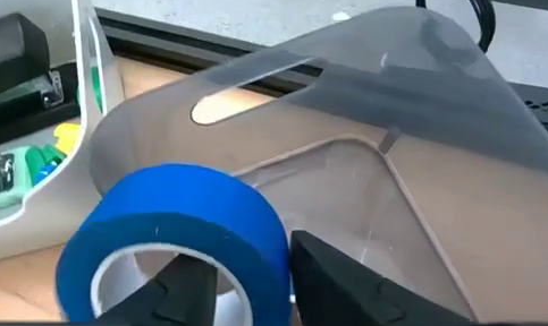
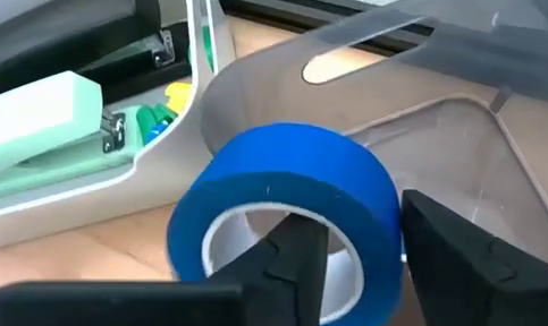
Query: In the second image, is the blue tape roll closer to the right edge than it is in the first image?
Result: Yes.
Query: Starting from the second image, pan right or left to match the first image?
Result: Right.
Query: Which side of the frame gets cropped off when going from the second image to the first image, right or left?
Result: Left.
